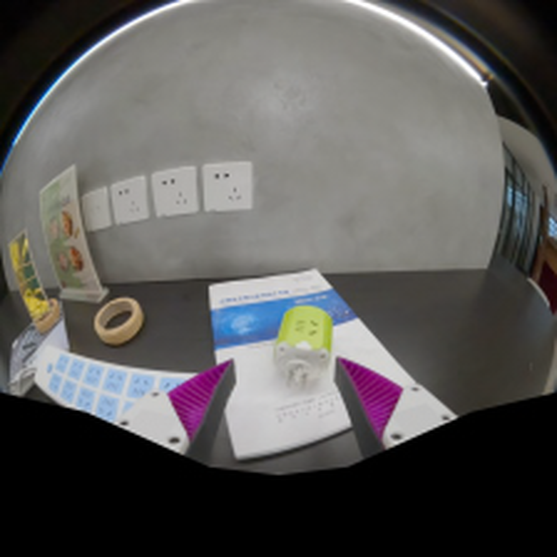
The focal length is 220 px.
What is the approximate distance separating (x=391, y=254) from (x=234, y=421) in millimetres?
476

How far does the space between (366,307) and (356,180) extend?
0.804ft

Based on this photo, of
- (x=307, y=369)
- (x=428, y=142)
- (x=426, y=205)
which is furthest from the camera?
(x=426, y=205)

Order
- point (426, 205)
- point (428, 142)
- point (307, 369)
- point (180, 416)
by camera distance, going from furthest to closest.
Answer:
point (426, 205) → point (428, 142) → point (307, 369) → point (180, 416)

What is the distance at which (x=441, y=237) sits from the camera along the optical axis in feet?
1.52

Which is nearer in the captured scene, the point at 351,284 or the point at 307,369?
the point at 307,369

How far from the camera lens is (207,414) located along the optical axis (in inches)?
3.41

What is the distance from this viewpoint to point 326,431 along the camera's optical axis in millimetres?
171

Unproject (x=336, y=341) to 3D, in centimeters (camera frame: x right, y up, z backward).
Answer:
(7.8, -8.6, -27.9)

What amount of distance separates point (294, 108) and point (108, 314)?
0.51 meters

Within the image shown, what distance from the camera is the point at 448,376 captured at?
221mm

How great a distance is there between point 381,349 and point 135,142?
1.772 feet

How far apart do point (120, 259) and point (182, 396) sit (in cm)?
43.7

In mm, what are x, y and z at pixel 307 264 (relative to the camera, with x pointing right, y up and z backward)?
(60, 28, -461)

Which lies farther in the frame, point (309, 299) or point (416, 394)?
point (309, 299)

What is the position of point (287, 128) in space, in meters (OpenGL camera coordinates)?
(0.015, 0.263, -0.315)

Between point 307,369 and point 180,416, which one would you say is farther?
point 307,369

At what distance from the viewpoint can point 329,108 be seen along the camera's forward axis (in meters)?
0.30

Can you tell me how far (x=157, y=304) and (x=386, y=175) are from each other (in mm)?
524

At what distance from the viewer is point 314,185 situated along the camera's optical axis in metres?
0.38

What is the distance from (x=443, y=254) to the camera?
1.627ft

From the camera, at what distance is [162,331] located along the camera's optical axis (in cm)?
30.9

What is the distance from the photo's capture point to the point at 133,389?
0.591 feet
